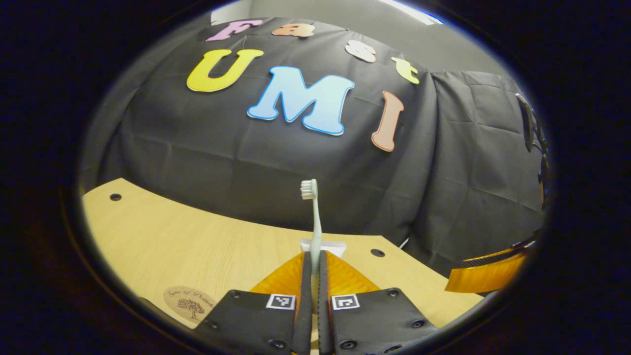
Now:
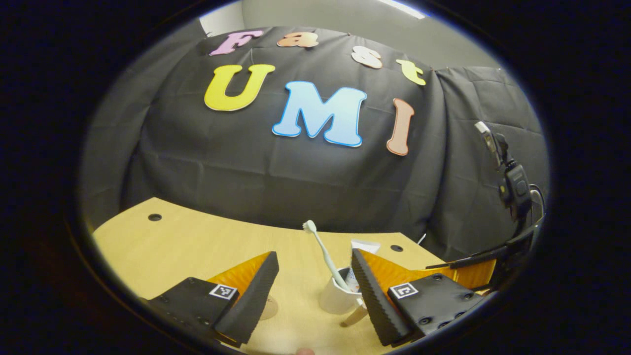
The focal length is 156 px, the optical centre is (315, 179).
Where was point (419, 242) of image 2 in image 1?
[401, 247]
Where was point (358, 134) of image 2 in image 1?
[340, 122]
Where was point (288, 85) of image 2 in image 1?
[272, 69]
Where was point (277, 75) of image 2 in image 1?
[264, 60]
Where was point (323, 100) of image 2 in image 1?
[307, 86]
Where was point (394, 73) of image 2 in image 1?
[387, 68]
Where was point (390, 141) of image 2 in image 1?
[376, 134]
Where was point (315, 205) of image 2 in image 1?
[286, 198]
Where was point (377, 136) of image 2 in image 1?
[362, 127]
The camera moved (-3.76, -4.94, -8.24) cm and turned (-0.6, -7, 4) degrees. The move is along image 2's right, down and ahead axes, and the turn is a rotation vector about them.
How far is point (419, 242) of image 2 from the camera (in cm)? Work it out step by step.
Match in image 1: (401, 247)
Lens distortion: too large to triangulate
Estimated depth: about 85.0 cm
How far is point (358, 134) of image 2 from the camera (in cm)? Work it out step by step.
Match in image 1: (340, 122)
Lens distortion: too large to triangulate
Estimated depth: about 69.2 cm
